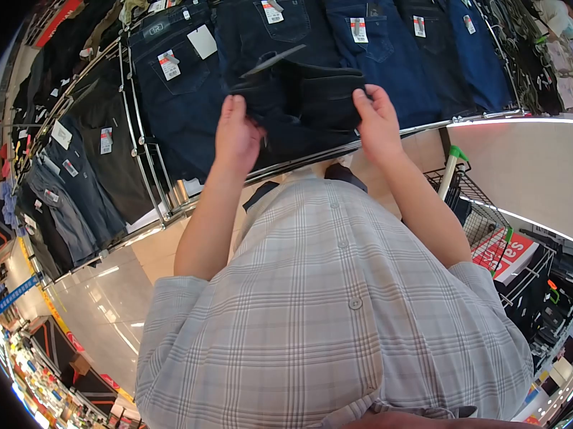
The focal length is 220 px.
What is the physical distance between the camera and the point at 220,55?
0.489 metres

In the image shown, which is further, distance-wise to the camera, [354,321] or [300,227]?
[300,227]

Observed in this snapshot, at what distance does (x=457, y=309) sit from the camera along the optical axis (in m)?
0.151

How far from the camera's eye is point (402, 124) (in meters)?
0.562

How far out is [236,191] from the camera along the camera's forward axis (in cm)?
35.6

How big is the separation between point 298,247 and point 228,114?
24.1 centimetres

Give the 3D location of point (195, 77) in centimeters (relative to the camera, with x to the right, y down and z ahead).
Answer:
(-27.8, -40.0, 51.7)

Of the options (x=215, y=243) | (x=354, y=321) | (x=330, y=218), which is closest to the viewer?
(x=354, y=321)

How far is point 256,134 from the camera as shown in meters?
0.374

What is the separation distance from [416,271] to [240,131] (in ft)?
0.995

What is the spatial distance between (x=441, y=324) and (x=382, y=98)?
332mm

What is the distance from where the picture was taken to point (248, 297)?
203 millimetres

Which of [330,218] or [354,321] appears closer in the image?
[354,321]

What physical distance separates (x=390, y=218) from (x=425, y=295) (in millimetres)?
144

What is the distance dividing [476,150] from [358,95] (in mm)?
1343

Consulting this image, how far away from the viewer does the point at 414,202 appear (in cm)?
30.1

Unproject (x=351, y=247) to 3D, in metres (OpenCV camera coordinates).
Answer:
(0.073, 0.037, 0.240)

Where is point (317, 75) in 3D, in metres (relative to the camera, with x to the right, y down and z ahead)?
(0.046, -0.224, 0.303)

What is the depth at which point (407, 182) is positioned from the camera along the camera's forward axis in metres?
0.298

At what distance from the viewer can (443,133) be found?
1.200 m

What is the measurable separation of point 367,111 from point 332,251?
218 mm

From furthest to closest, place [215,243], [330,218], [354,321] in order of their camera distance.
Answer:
[215,243] > [330,218] > [354,321]
